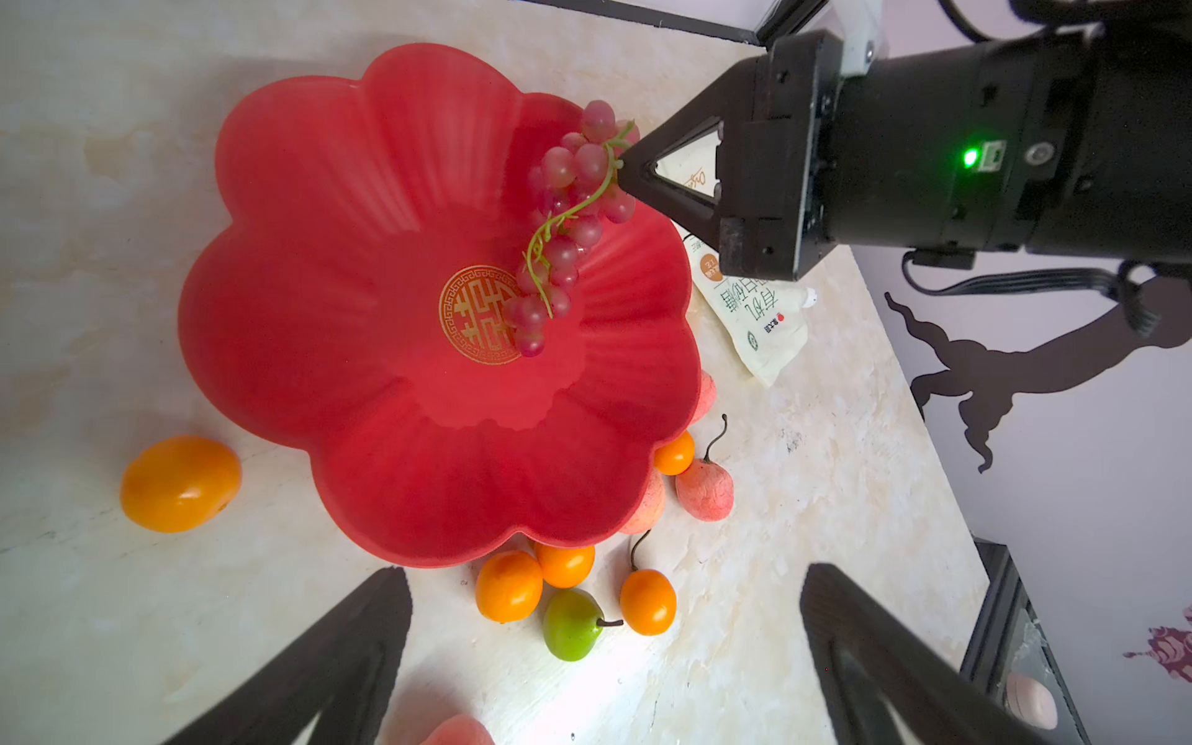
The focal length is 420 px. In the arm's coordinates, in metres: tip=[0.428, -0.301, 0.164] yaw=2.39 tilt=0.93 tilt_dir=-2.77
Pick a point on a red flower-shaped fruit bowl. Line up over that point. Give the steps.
Red flower-shaped fruit bowl: at (349, 350)
Going straight down, the gripper lands at: (478, 560)
Error right in the image ≈ -0.061 m
Error up in the image ≈ 0.091 m
Image right, in the arm's axes = (cos(yaw), sin(yaw)) = (cos(2.39), sin(2.39)) = (-0.731, 0.683)
Image up, in the arm's axes = (-sin(yaw), cos(yaw)) = (-0.683, -0.731)
Move = error right × image right + error up × image up = -0.061 × (-0.731, 0.683) + 0.091 × (-0.683, -0.731) = (-0.018, -0.108) m
New position = tip + move = (0.428, -0.301) + (-0.018, -0.108) = (0.410, -0.409) m
Length of the move = √((-0.018)² + (-0.108)²) = 0.109 m
Lined up already (within 0.02 m)? 0.109 ≥ 0.02, so no
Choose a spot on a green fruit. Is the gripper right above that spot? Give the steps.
Green fruit: at (573, 624)
Going straight down, the gripper lands at: (478, 560)
Error right in the image ≈ 0.059 m
Error up in the image ≈ -0.032 m
Image right, in the arm's axes = (cos(yaw), sin(yaw)) = (cos(2.39), sin(2.39)) = (-0.731, 0.683)
Image up, in the arm's axes = (-sin(yaw), cos(yaw)) = (-0.683, -0.731)
Move = error right × image right + error up × image up = 0.059 × (-0.731, 0.683) + (-0.032) × (-0.683, -0.731) = (-0.021, 0.064) m
New position = tip + move = (0.428, -0.301) + (-0.021, 0.064) = (0.407, -0.237) m
Length of the move = √((-0.021)² + 0.064²) = 0.067 m
Lined up (within 0.02 m)? 0.067 ≥ 0.02, so no
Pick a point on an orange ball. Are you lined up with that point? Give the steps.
Orange ball: at (565, 565)
Going straight down, the gripper lands at: (478, 560)
Error right in the image ≈ 0.054 m
Error up in the image ≈ -0.006 m
Image right, in the arm's axes = (cos(yaw), sin(yaw)) = (cos(2.39), sin(2.39)) = (-0.731, 0.683)
Image up, in the arm's axes = (-sin(yaw), cos(yaw)) = (-0.683, -0.731)
Move = error right × image right + error up × image up = 0.054 × (-0.731, 0.683) + (-0.006) × (-0.683, -0.731) = (-0.035, 0.041) m
New position = tip + move = (0.428, -0.301) + (-0.035, 0.041) = (0.393, -0.260) m
Length of the move = √((-0.035)² + 0.041²) = 0.054 m
Lined up (within 0.02 m)? 0.054 ≥ 0.02, so no
